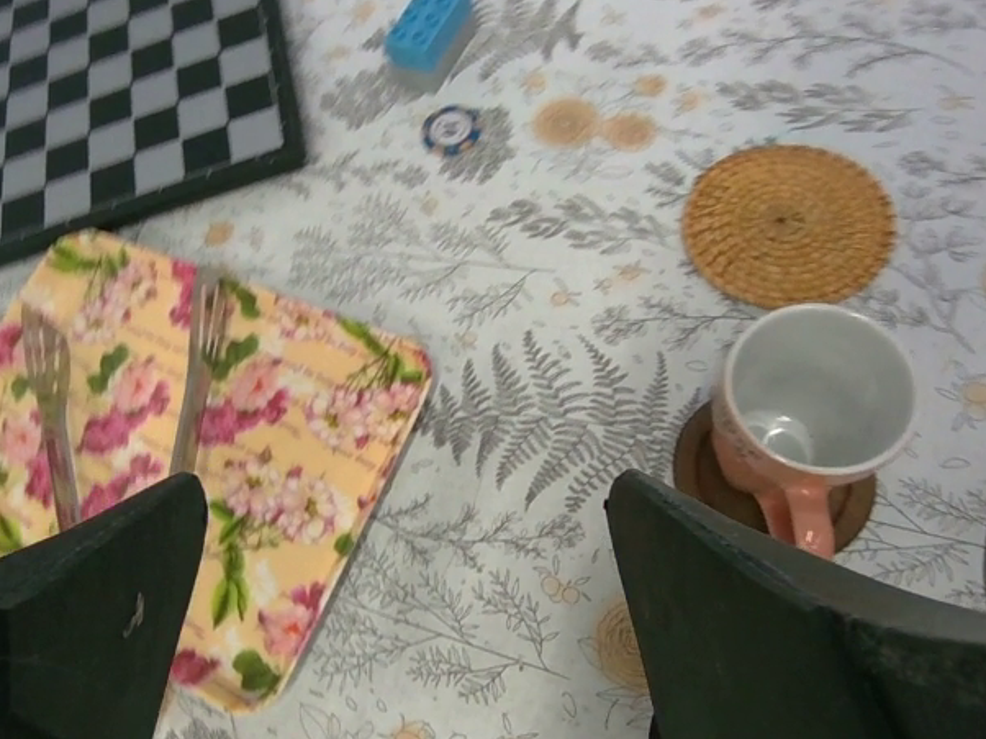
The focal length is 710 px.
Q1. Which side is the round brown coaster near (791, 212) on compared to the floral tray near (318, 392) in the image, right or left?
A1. right

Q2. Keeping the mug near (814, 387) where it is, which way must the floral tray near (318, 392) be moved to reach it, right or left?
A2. right

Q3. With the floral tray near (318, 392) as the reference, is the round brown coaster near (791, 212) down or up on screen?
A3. up

